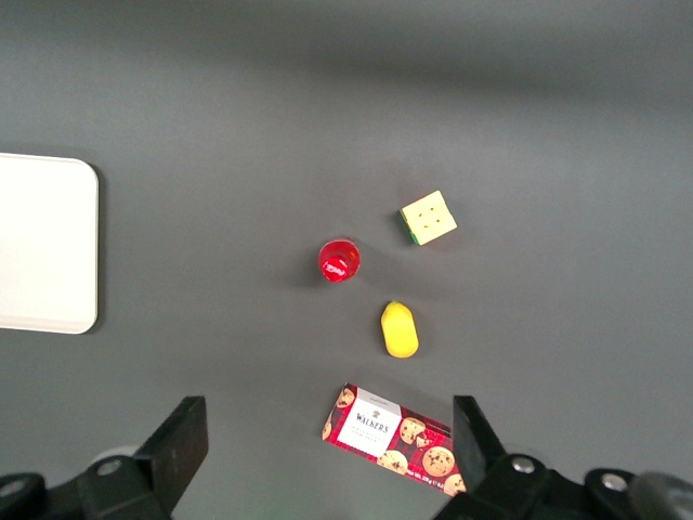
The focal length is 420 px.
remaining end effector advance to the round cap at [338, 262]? The along-axis distance from the fingertips to the round cap at [338, 262] works out to 32.1 cm.
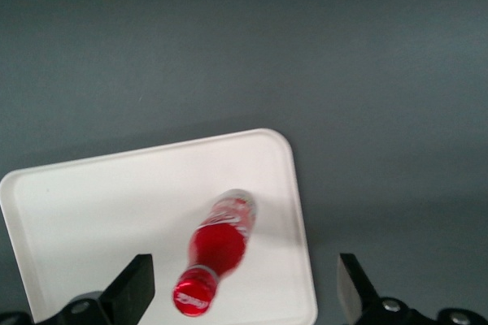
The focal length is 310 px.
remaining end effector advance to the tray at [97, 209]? The along-axis distance from the fingertips to the tray at [97, 209] works out to 18.3 cm.
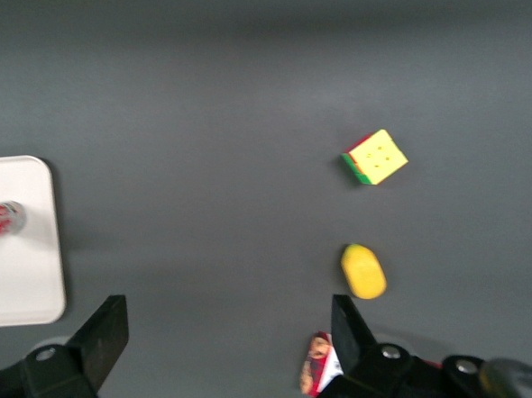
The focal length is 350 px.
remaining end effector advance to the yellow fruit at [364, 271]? The along-axis distance from the fingertips to the yellow fruit at [364, 271] works out to 28.7 cm.
